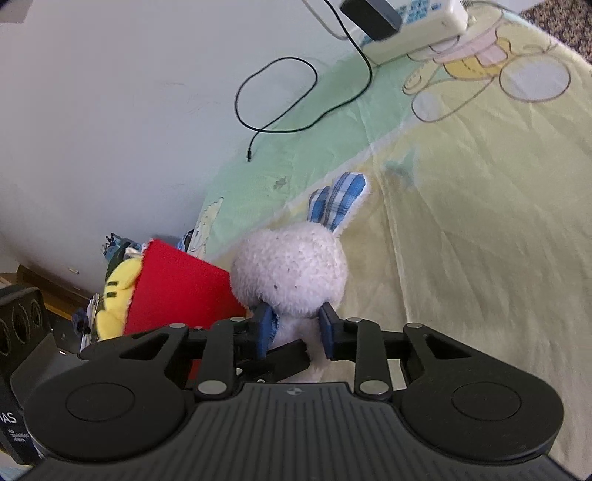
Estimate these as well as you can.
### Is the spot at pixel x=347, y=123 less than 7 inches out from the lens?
no

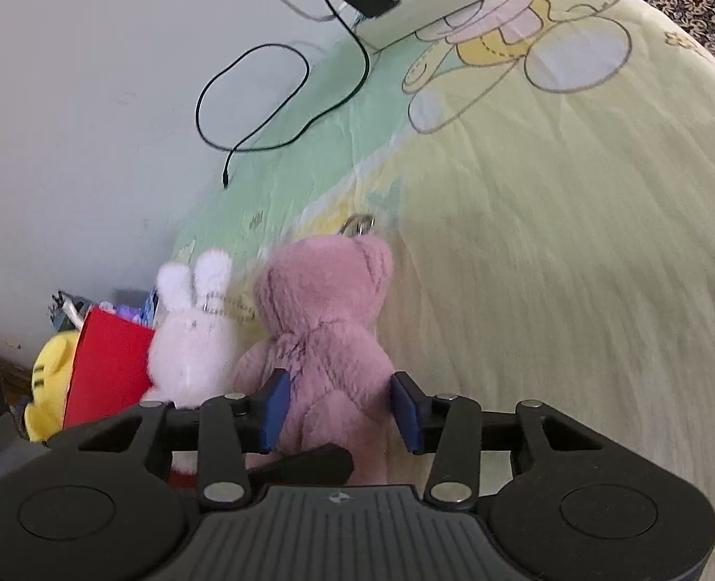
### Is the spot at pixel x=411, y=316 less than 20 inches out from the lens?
yes

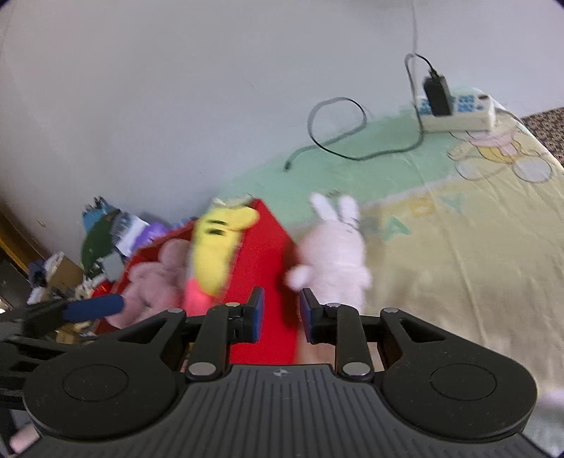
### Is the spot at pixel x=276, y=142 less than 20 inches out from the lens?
no

